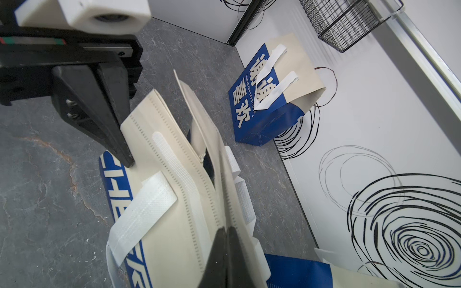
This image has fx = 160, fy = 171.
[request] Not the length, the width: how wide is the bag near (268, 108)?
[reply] roughly 9.9 in
